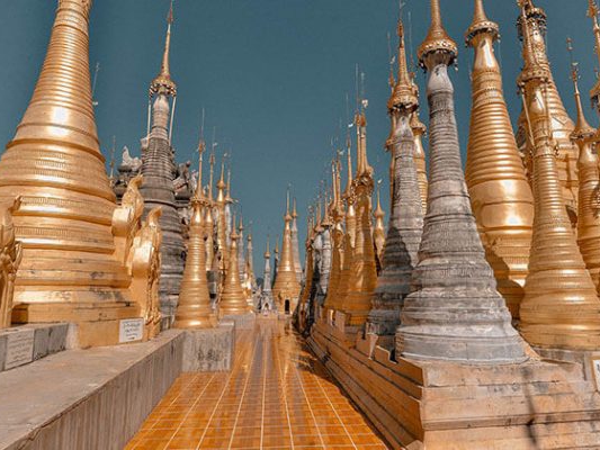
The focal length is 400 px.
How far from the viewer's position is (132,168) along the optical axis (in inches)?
1237

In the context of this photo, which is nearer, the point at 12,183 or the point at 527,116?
the point at 12,183

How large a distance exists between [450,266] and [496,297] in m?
0.85

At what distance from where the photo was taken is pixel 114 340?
8.06 meters

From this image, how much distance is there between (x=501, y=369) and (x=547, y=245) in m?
3.79

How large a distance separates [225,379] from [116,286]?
4.06 m

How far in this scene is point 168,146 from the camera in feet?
57.3

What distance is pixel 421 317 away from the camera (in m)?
6.46

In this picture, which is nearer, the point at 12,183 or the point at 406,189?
the point at 12,183

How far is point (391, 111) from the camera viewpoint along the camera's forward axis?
35.9 feet

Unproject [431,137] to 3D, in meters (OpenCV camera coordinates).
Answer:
(2.57, -1.70, 7.81)

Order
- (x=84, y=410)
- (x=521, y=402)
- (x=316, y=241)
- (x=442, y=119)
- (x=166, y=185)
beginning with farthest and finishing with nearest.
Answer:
(x=316, y=241), (x=166, y=185), (x=442, y=119), (x=521, y=402), (x=84, y=410)

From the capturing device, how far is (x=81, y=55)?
10301 millimetres

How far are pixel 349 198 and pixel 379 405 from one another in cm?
1052

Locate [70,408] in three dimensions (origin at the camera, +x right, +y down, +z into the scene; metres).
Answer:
(-2.17, 1.75, 3.88)

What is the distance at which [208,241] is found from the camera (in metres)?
24.1

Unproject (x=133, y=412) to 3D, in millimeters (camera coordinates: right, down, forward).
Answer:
(-2601, 2932, 6381)

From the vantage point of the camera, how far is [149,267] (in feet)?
31.2

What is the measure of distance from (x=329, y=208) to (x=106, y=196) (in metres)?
17.4

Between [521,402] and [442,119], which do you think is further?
[442,119]

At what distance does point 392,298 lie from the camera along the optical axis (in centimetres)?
881

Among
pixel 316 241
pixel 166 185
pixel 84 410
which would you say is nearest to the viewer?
pixel 84 410

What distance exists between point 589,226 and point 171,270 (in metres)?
14.7
